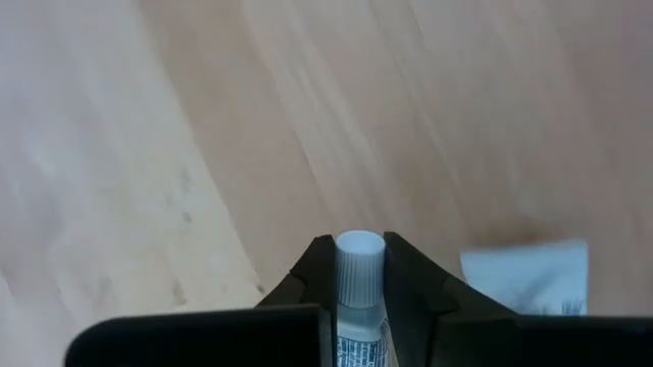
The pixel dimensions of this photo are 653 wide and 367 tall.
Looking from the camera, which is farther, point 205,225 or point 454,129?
point 205,225

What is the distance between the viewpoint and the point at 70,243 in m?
0.188

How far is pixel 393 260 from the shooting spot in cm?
8.5

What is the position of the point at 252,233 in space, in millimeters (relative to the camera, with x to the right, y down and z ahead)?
(-34, 21, 147)

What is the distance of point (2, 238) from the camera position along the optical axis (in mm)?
208

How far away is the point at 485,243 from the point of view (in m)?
0.116

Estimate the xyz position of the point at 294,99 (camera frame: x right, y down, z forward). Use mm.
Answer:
(-14, -34, 129)

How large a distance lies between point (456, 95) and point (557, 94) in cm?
3.0

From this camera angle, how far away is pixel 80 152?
173 millimetres

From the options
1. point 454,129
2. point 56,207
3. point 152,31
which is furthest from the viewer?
point 56,207

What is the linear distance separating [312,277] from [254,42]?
10.0cm

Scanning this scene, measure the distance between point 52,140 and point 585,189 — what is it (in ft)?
0.803

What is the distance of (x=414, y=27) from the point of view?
0.111 m

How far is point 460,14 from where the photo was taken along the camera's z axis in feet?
0.348

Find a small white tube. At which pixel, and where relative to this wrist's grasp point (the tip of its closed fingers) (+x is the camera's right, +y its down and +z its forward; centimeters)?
(359, 280), offset (-0.1, 0.8, -1.3)

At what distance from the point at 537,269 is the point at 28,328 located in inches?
11.70

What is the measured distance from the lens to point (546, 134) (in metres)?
0.104

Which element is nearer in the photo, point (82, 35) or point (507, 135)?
point (507, 135)
